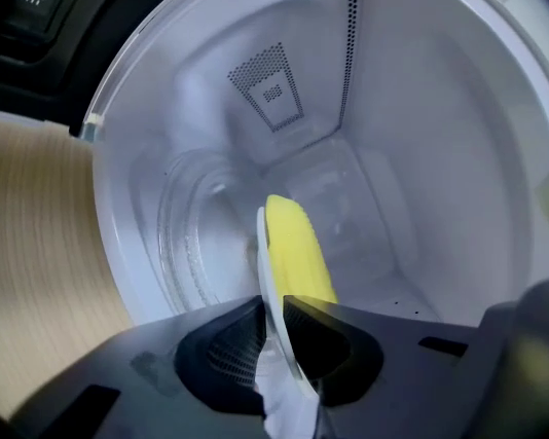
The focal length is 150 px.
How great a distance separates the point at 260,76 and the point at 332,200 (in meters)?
0.214

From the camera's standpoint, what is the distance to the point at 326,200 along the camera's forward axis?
0.875 feet

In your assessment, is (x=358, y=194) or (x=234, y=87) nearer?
(x=234, y=87)

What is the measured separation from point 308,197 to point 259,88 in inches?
7.38

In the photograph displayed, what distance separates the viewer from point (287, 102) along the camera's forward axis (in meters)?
0.161

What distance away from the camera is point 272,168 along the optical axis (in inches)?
10.80

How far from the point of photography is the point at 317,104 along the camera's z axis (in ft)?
0.567

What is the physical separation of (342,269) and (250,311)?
236 millimetres

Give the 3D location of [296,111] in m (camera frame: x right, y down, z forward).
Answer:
(0.030, -0.146, 0.184)

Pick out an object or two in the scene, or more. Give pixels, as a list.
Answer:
- thin white plate (269,288)
- glass turntable (199,234)
- yellow corn cob (296,250)

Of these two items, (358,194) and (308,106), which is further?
(358,194)

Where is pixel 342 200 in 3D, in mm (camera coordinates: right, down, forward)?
(120, -33, 260)

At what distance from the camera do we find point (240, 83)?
11.4cm

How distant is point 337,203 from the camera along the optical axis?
26.2 centimetres

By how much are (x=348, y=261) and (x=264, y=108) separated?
274 mm

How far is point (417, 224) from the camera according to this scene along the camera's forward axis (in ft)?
0.532

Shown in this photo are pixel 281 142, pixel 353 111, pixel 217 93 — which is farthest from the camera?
pixel 281 142

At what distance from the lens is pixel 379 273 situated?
248mm
